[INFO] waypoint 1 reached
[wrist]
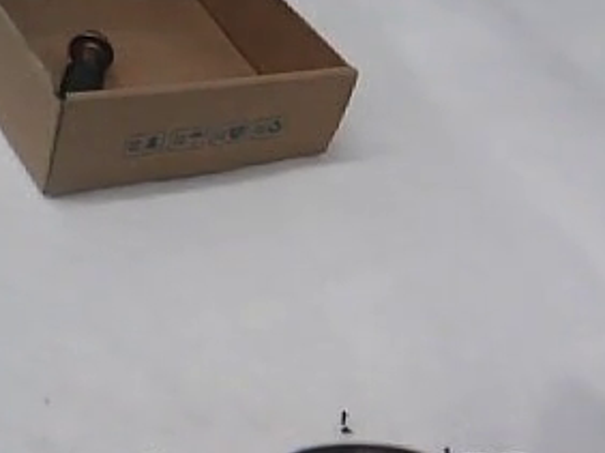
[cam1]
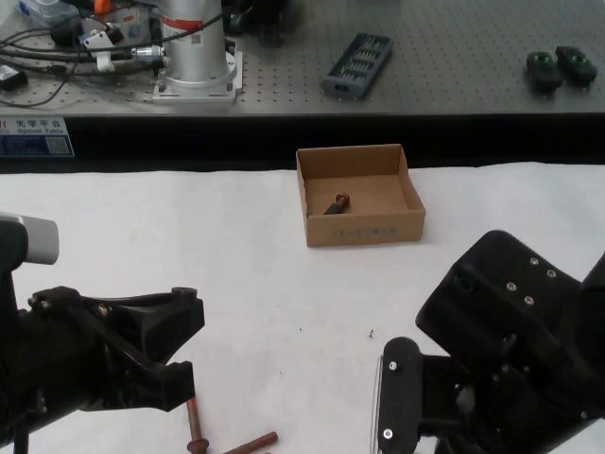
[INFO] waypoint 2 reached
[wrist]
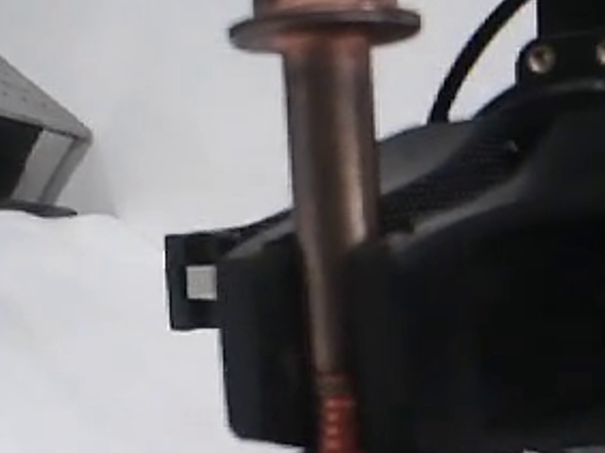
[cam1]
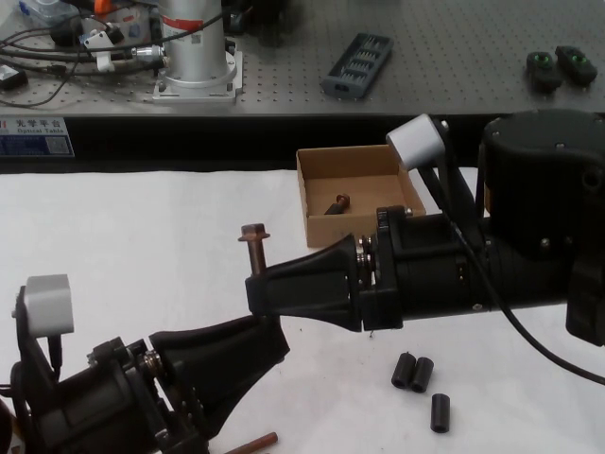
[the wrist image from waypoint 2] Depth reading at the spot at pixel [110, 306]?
Approximately 76.6 cm
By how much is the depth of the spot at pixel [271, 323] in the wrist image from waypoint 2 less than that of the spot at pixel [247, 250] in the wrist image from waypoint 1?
34.0 cm
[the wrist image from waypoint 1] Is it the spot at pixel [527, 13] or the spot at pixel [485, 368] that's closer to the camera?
The spot at pixel [485, 368]
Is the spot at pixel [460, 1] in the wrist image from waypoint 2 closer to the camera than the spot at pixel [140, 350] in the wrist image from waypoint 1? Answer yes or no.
No
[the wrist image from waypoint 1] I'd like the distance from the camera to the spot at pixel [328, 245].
Approximately 47.3 cm
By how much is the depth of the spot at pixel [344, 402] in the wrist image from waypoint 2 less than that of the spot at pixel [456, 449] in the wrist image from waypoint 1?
29.8 cm
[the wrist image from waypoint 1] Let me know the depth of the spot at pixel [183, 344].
Approximately 40.2 cm
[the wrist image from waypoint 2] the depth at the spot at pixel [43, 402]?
Approximately 58.8 cm
